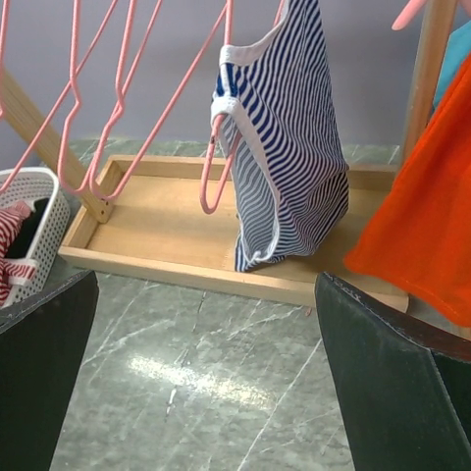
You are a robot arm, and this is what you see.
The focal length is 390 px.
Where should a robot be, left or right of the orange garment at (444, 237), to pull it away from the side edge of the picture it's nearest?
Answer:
left
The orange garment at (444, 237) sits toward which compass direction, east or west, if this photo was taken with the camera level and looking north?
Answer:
east
